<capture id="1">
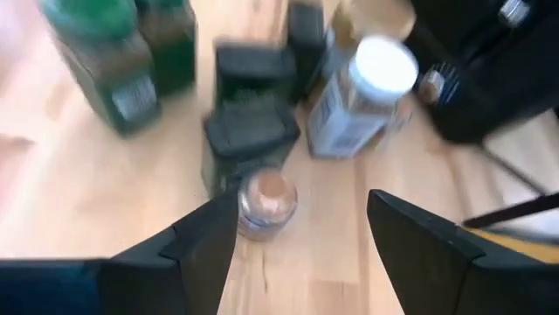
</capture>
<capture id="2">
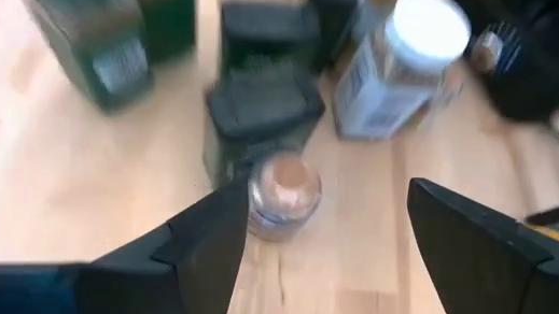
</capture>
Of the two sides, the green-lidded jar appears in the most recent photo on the left.
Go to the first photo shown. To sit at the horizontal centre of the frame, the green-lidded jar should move right.
